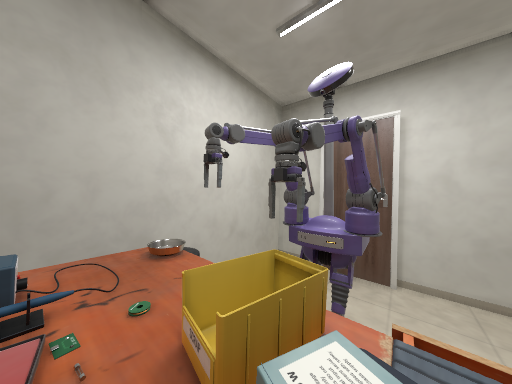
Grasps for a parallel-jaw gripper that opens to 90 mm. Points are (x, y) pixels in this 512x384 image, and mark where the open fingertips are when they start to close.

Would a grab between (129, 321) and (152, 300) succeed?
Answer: Yes

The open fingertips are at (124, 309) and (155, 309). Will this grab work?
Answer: Yes

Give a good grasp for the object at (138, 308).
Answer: [[121, 314], [156, 305]]

